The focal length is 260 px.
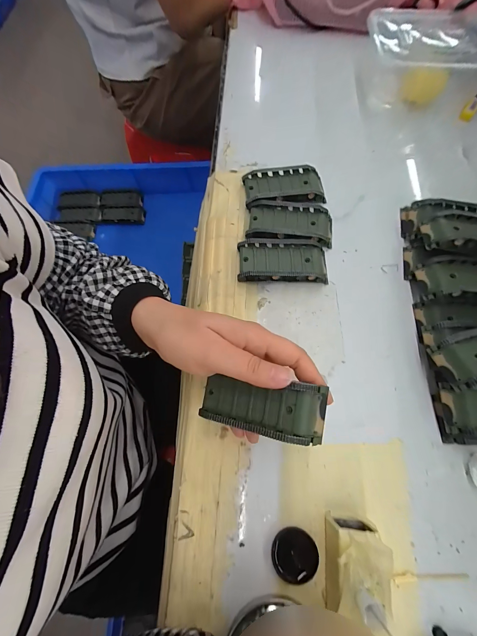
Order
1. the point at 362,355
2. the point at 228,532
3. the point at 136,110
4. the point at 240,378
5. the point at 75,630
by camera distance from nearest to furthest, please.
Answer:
the point at 240,378 → the point at 228,532 → the point at 362,355 → the point at 75,630 → the point at 136,110

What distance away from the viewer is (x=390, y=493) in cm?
22.0

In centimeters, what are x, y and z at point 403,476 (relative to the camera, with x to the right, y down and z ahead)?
(14.4, 13.9, 22.4)

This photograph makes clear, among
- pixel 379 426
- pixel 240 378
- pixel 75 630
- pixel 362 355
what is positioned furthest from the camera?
pixel 75 630

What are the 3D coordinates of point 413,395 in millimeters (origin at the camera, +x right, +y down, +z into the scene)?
(166, 74, 248)

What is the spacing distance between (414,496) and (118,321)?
0.30m

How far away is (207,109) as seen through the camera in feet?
2.25

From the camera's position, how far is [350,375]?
0.840 ft

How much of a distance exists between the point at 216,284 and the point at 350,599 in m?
0.27

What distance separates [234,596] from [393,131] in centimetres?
61.7

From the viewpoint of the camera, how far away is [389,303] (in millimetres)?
285

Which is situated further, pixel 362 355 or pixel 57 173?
pixel 57 173

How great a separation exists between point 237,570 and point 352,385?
182 mm

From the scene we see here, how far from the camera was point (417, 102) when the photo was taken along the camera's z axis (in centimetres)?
38.5

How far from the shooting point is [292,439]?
18.2 centimetres

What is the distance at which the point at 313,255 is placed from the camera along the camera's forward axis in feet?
0.93

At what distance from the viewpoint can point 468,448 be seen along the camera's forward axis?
230 millimetres

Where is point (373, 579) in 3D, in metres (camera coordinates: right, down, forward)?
(0.093, 0.181, 0.174)

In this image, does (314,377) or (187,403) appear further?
(187,403)

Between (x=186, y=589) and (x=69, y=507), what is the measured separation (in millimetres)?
115

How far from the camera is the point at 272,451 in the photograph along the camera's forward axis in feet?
0.76

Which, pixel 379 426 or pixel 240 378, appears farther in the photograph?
pixel 379 426

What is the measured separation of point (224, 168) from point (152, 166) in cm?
32.7
